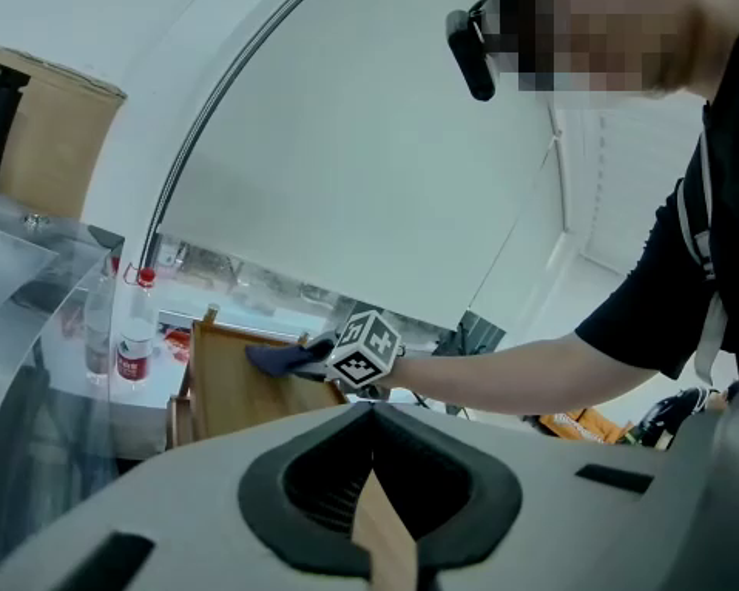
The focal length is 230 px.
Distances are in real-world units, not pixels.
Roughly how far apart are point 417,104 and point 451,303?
3.713 ft

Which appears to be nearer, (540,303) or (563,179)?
(563,179)

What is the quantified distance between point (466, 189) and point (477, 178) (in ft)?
0.339

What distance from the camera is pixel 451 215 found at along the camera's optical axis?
1.071 m

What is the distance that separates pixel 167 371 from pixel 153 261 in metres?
0.325

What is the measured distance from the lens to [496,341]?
9.639 ft

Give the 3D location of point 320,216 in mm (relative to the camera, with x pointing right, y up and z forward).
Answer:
(-155, 246, 698)

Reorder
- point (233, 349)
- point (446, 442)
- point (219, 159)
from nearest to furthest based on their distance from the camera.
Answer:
point (446, 442)
point (233, 349)
point (219, 159)

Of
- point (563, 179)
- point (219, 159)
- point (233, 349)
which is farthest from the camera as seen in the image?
point (563, 179)

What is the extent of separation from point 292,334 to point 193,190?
2.463 ft

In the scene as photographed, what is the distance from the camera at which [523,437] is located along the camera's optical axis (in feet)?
0.213

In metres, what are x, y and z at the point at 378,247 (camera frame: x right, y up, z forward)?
(0.036, 0.187, 0.897)

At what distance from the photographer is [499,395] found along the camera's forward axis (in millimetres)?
296

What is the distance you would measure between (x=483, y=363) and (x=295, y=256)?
0.604m

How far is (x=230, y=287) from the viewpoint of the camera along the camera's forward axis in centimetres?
104.5

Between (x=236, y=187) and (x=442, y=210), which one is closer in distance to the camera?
(x=236, y=187)

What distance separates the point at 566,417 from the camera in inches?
94.46

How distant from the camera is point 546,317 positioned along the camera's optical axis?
10.188ft

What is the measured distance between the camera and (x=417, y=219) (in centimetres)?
95.1

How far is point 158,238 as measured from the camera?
495 mm

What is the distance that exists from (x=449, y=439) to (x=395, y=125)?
34.87 inches

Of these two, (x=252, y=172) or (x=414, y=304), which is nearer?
(x=252, y=172)

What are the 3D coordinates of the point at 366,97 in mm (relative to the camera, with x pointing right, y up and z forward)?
(-9, 608, 585)
